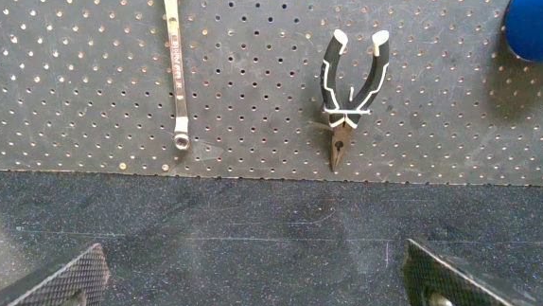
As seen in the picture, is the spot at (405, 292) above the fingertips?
No.
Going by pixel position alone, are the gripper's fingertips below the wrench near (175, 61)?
Yes.
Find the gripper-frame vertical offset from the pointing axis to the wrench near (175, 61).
According to the wrist camera, the wrench near (175, 61) sits relative to the claw's center line at 13mm up.
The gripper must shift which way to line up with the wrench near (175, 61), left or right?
Horizontally, the wrench near (175, 61) is offset from the gripper to the left.
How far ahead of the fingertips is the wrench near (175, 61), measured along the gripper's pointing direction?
Moving straight along its axis, the tool tip reaches the level of the wrench near (175, 61) after 241mm.
